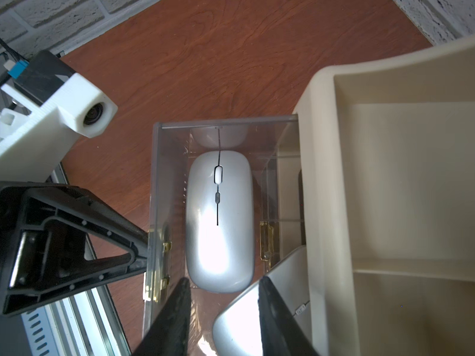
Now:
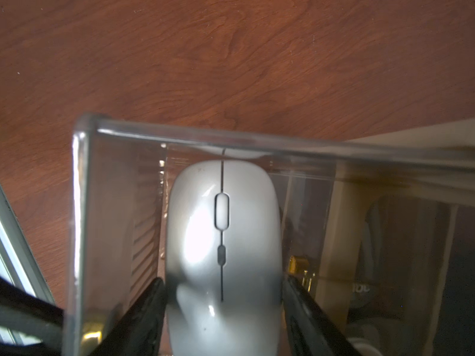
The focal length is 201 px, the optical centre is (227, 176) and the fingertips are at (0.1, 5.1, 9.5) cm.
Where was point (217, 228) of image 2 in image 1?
[215, 183]
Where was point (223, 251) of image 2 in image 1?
[218, 195]
